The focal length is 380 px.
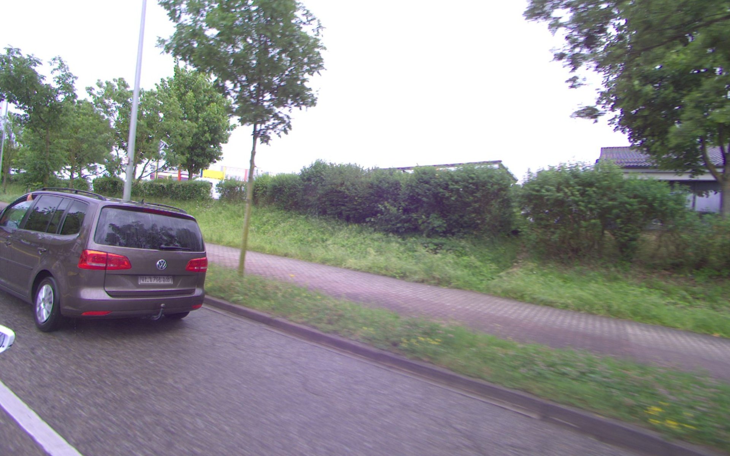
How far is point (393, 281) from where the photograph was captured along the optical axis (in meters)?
11.2

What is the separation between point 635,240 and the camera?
12.1m

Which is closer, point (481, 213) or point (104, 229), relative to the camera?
point (104, 229)

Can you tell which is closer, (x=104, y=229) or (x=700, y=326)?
(x=104, y=229)

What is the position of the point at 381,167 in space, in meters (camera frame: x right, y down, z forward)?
(0.77, -3.51, 19.17)

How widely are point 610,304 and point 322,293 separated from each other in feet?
23.5

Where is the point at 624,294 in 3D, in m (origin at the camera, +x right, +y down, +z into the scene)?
(7.09, 1.49, 10.31)

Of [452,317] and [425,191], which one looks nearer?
[452,317]

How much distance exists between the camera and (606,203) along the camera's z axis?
11530mm

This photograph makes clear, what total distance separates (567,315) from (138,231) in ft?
28.8

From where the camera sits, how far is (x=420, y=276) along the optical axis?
1175 centimetres

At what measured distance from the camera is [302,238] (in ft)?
55.7

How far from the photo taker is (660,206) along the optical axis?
1113 cm

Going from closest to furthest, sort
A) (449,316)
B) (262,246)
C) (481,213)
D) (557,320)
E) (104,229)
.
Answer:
(104,229)
(449,316)
(557,320)
(481,213)
(262,246)

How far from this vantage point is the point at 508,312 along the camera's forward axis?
8420mm

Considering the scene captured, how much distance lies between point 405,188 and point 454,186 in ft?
7.01

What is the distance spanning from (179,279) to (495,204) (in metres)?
11.8

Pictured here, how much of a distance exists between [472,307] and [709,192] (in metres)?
21.8

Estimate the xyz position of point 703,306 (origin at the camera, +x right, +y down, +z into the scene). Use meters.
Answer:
(7.76, 1.53, 8.65)

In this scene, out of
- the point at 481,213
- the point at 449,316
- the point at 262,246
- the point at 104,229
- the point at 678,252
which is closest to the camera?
the point at 104,229

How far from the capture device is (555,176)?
42.1 ft

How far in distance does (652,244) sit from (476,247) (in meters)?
5.89

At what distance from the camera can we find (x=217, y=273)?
483cm
